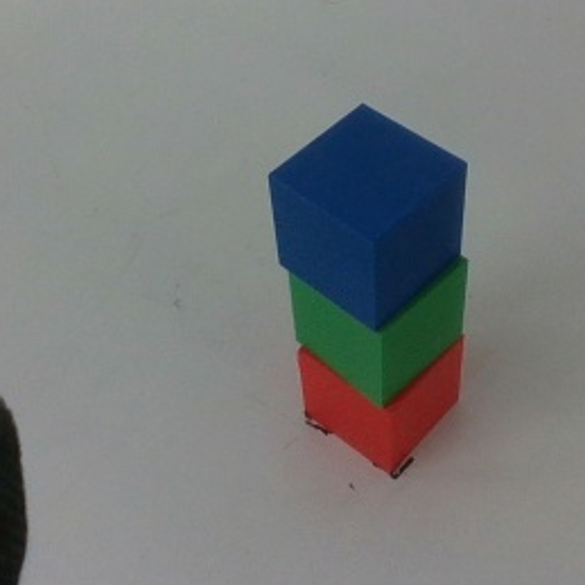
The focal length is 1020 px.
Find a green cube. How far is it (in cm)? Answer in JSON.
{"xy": [382, 355], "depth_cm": 37.7}
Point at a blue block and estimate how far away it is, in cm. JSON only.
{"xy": [369, 190], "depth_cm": 34.3}
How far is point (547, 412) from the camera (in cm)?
45.9
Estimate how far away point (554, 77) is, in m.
0.603
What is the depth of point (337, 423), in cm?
44.7
